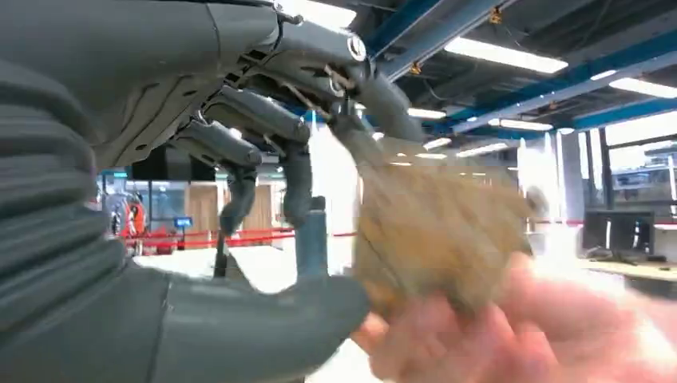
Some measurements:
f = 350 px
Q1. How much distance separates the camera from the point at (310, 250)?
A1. 0.709 m

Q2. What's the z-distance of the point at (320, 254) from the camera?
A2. 0.711 m

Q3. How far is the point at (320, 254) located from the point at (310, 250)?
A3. 0.024 m

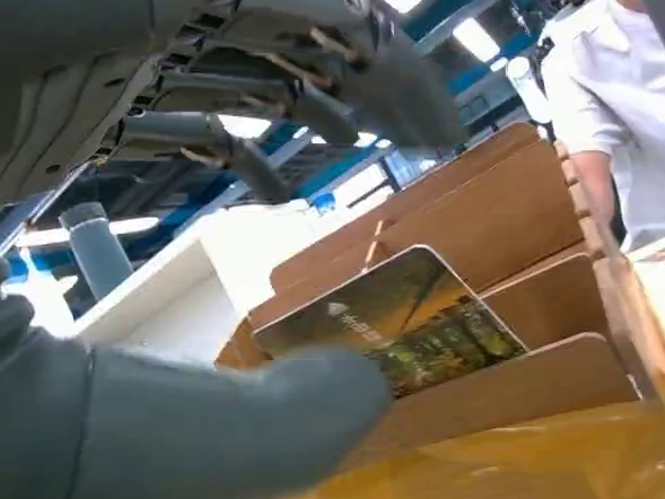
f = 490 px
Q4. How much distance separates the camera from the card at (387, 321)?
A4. 0.121 m

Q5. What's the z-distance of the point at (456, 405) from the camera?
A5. 0.131 m

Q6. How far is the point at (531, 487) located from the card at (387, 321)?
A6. 0.059 m

